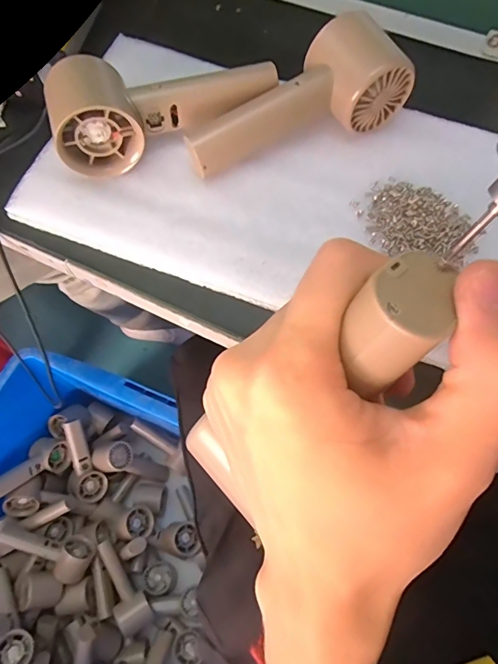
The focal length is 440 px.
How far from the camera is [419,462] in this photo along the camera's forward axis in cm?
11.5

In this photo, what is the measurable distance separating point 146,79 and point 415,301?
347 millimetres

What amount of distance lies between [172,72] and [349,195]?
0.184 metres

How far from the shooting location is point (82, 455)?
0.808 metres

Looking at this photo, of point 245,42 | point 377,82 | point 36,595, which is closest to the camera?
point 377,82

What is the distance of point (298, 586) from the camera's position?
142mm

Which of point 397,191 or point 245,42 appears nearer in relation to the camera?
point 397,191

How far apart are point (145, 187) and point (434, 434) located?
0.901 feet

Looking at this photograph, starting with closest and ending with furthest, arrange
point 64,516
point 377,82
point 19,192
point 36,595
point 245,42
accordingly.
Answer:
point 377,82, point 19,192, point 245,42, point 36,595, point 64,516

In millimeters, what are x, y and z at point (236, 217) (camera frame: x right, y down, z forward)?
(-9, -79, 303)

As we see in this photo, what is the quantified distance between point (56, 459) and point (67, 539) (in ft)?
0.459

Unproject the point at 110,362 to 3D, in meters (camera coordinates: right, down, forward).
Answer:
(-0.289, 0.065, 0.922)

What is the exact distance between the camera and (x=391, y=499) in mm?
117

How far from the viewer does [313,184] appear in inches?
12.33

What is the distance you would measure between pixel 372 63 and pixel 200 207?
14.8 cm

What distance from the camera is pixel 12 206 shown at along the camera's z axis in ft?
1.027

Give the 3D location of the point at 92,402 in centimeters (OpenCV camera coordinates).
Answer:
(-30.4, 13.6, 85.5)

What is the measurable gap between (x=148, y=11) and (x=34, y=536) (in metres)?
0.771

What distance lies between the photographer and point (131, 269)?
303 millimetres

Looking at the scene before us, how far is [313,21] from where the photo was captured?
376 millimetres

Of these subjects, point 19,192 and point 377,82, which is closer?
point 377,82

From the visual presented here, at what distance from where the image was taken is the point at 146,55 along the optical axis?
1.184ft

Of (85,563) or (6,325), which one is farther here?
(6,325)
